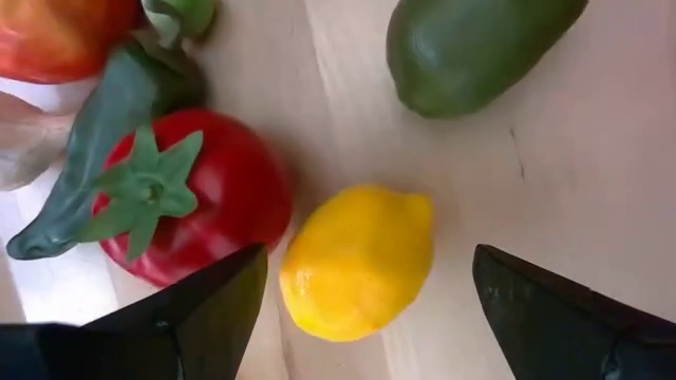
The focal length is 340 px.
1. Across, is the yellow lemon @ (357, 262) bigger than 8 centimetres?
nope
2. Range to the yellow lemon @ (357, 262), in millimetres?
113 millimetres
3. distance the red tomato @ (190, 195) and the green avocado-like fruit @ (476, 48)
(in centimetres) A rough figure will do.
10 centimetres
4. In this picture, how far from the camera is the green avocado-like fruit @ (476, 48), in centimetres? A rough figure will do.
10 centimetres
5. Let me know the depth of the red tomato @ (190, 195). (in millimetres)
110 millimetres
